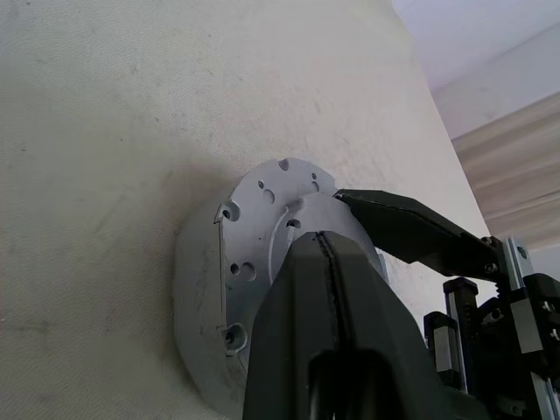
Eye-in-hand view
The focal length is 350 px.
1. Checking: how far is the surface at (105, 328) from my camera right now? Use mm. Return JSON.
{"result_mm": 90}
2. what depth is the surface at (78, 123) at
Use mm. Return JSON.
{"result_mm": 100}
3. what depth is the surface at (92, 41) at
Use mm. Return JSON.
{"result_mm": 112}
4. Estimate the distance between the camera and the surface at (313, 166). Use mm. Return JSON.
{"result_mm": 144}
